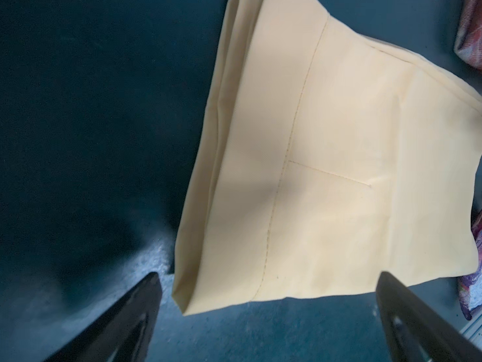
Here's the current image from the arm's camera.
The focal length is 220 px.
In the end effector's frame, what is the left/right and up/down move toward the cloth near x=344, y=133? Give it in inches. Right: 2.3 in, up: 1.3 in.
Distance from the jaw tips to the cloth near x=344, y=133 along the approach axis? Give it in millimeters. 91 mm.
